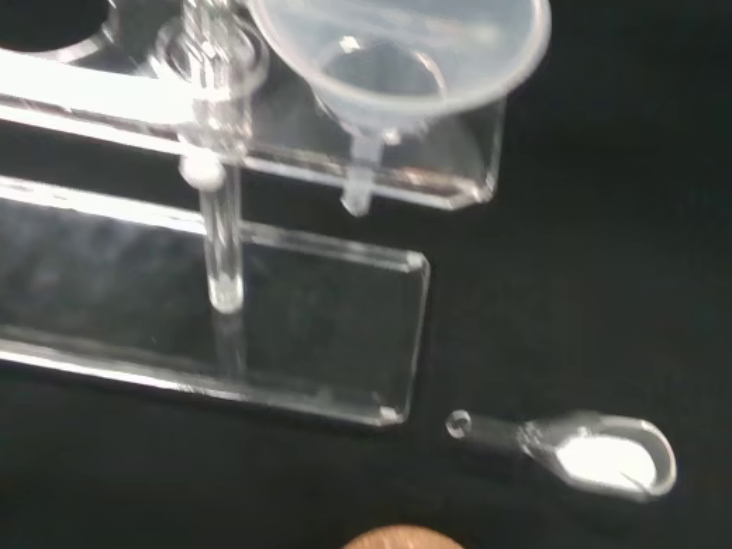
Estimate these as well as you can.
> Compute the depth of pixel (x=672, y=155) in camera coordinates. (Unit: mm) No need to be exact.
Close to 519 mm.
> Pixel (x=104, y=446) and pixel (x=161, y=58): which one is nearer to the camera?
Pixel (x=161, y=58), it seems.
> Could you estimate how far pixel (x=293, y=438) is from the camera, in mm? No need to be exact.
About 403 mm.
